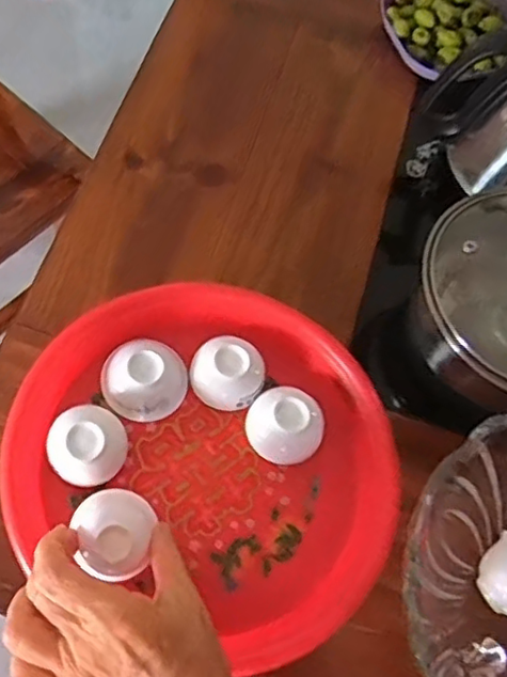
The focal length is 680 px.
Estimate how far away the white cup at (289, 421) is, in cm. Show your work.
Edge pixels: (244, 425), (325, 425)
Physical span: about 5.6 cm
Apparent span = 325 - 244 = 81 px
Depth = focal length * physical span / apparent span = 680 * 5.6 / 81 = 47.0 cm
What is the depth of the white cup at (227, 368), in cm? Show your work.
Edge pixels: (188, 373), (266, 373)
Physical span: about 5.6 cm
Apparent span = 266 - 188 = 78 px
Depth = focal length * physical span / apparent span = 680 * 5.6 / 78 = 48.8 cm
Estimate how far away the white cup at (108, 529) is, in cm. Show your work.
Edge pixels: (113, 488), (113, 582)
Physical span: about 5.5 cm
Apparent span = 582 - 488 = 94 px
Depth = focal length * physical span / apparent span = 680 * 5.5 / 94 = 39.8 cm
